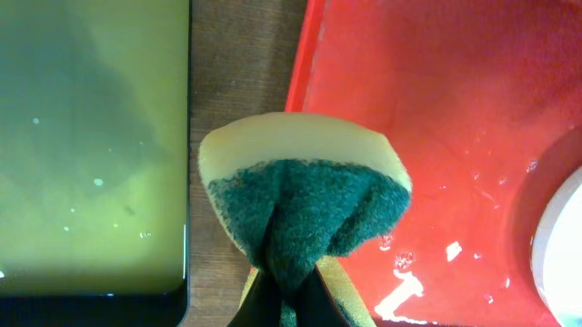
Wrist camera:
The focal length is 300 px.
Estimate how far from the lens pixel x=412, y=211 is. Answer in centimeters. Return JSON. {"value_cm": 23.1}
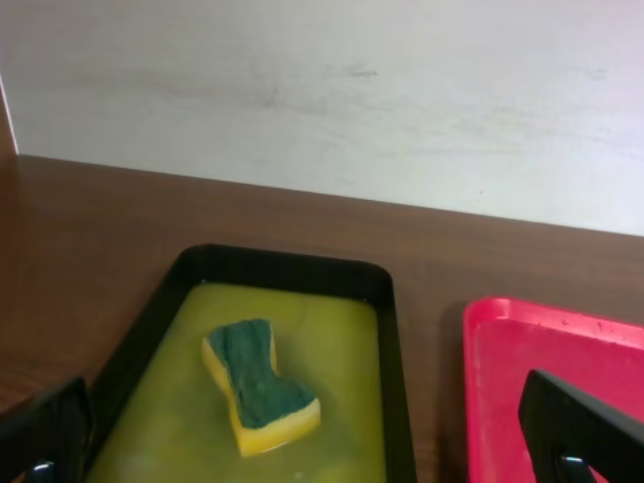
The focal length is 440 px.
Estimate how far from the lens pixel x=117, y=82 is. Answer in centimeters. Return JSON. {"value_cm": 59.1}
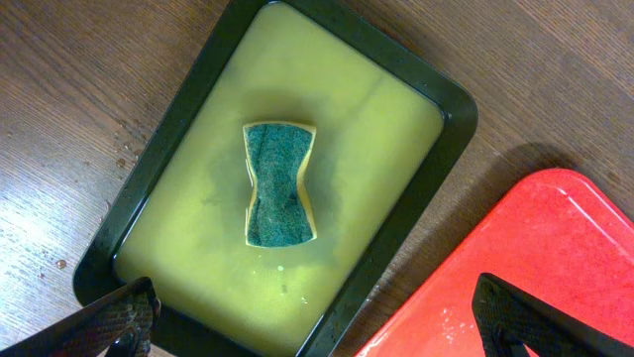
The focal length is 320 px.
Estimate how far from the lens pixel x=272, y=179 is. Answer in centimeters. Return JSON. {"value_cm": 23.3}
